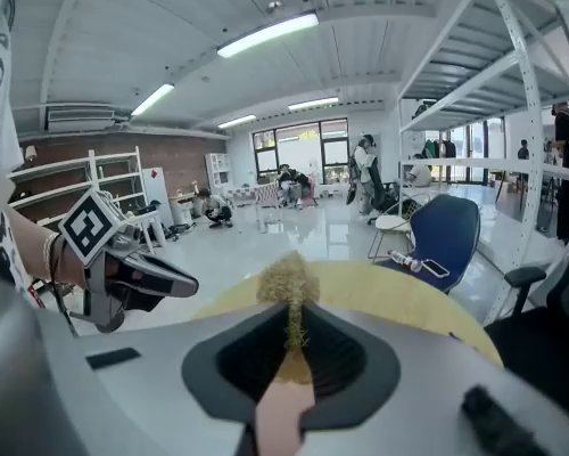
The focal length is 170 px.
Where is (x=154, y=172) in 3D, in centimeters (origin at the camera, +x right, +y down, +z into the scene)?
(-306.4, -124.0, 338.5)

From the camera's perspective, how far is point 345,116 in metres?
4.426

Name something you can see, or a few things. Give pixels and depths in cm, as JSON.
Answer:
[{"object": "sponge", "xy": [290, 282], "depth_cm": 11.9}]

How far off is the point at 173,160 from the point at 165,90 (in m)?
2.736

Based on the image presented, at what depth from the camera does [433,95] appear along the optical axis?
4.276 ft

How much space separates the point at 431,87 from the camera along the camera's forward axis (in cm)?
112.3

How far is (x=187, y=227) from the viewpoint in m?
3.784

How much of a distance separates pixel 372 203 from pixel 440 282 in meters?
2.078

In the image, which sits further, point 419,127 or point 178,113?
point 178,113

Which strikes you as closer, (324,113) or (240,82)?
(240,82)

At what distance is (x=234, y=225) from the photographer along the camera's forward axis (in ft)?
12.265

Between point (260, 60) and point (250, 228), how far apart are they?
3081 millimetres

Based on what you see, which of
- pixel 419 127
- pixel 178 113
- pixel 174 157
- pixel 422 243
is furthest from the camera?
pixel 174 157

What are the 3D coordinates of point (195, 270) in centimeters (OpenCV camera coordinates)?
(-115.4, 55.8, 207.9)

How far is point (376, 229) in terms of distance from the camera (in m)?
2.548

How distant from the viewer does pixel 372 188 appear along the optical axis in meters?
2.709

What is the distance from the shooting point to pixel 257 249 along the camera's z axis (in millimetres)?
2553

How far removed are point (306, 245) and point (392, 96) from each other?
14.625 ft
